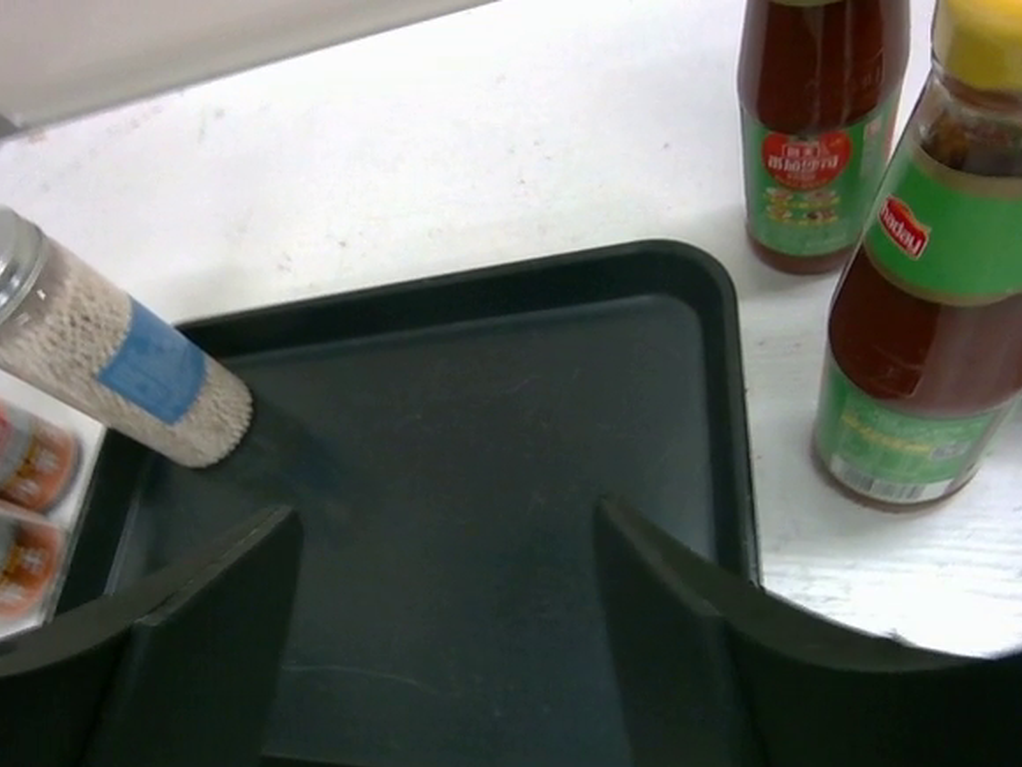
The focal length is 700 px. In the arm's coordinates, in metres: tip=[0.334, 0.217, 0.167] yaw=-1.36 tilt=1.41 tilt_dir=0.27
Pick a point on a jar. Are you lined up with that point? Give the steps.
Jar: pixel (9, 295)
Going straight down, the gripper lands at: (603, 654)
Offset right in the image ≈ -0.185 m
Offset up in the image ≈ 0.124 m
Image right, in the arm's axes = (cos(yaw), sin(yaw)) = (cos(-1.36), sin(-1.36)) = (0.209, -0.978)
Image up, in the arm's axes = (-sin(yaw), cos(yaw)) = (0.978, 0.209)
Move = offset right * image right + offset up * image up = -0.185 * (0.209, -0.978) + 0.124 * (0.978, 0.209) = (0.083, 0.207) m
Target = tip + move = (0.334, 0.217) + (0.083, 0.207) = (0.417, 0.424) m
Distance to move = sqrt(0.083^2 + 0.207^2) = 0.223 m
Lined up (within 0.02 m)? 0.223 >= 0.02, so no
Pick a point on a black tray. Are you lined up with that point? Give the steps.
Black tray: pixel (448, 422)
Going straight down, the gripper lands at: (603, 654)
Offset right in the image ≈ -0.062 m
Offset up in the image ≈ 0.116 m
Image right, in the arm's axes = (cos(yaw), sin(yaw)) = (cos(-1.36), sin(-1.36)) = (0.209, -0.978)
Image up, in the arm's axes = (-sin(yaw), cos(yaw)) = (0.978, 0.209)
Move = offset right * image right + offset up * image up = -0.062 * (0.209, -0.978) + 0.116 * (0.978, 0.209) = (0.100, 0.085) m
Target = tip + move = (0.334, 0.217) + (0.100, 0.085) = (0.434, 0.302) m
Distance to move = sqrt(0.100^2 + 0.085^2) = 0.131 m
Lined up (within 0.02 m)? 0.131 >= 0.02, so no
